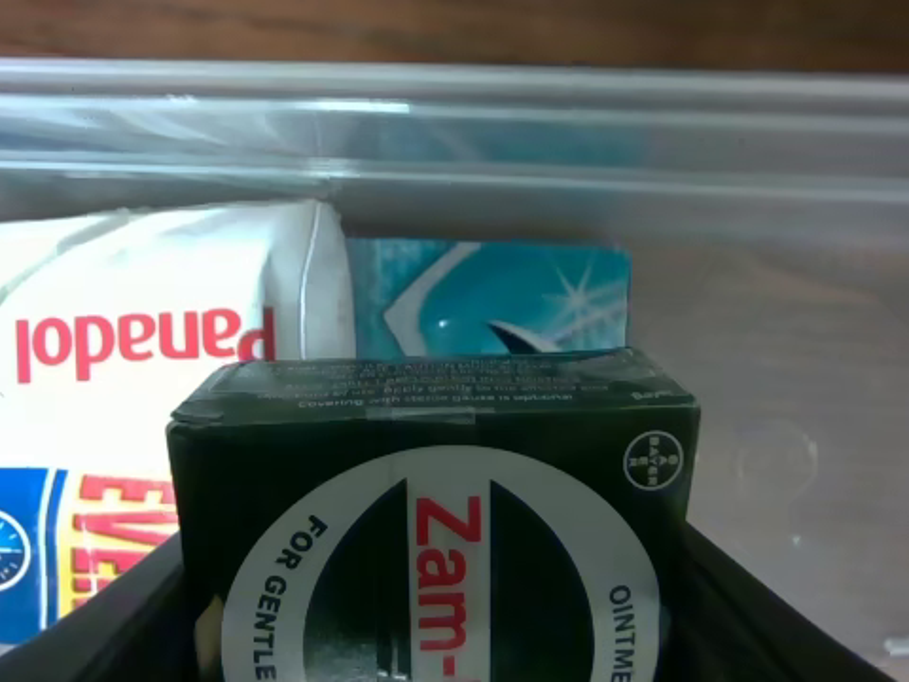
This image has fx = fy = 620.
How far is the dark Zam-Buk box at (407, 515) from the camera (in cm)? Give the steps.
True size ≈ 6.0 cm
Edge pixels: (180, 515), (684, 515)
Size in the image = 684 - 180 = 504 px
Depth = focal length · true size / size in the image = 620 · 6.0 / 504 = 7.4 cm
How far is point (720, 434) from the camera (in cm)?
15.9
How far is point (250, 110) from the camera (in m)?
0.159
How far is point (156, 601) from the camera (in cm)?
7.1
